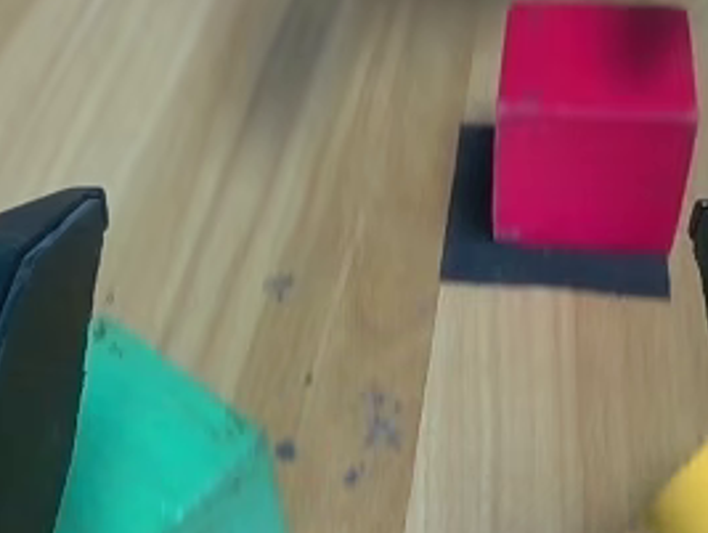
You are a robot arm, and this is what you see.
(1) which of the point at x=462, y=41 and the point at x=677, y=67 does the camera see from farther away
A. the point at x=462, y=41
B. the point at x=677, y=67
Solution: A
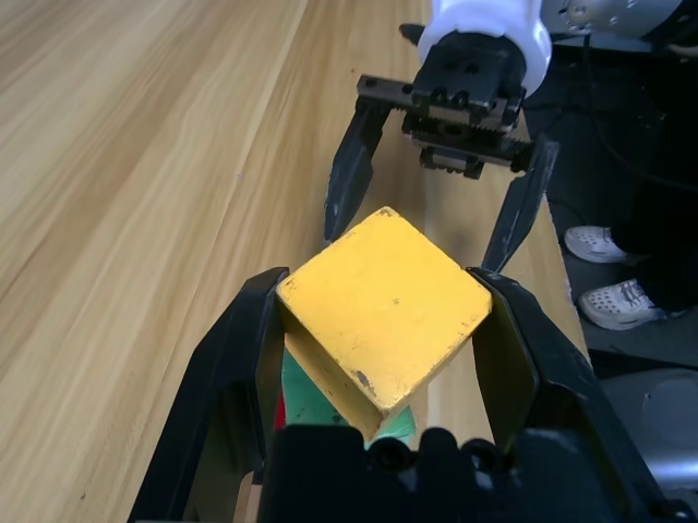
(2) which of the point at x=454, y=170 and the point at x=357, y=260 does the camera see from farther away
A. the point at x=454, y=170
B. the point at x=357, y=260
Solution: A
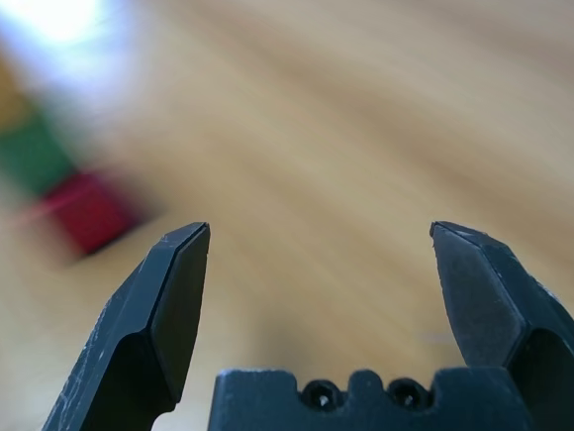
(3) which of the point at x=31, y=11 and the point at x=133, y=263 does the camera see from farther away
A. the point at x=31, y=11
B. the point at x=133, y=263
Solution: A
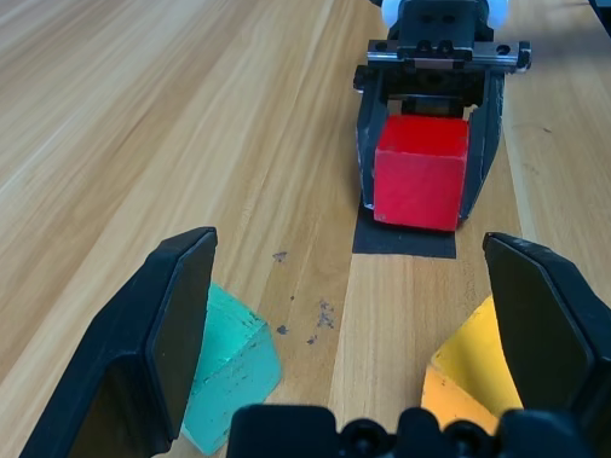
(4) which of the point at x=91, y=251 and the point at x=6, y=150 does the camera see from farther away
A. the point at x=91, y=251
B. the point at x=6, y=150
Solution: B
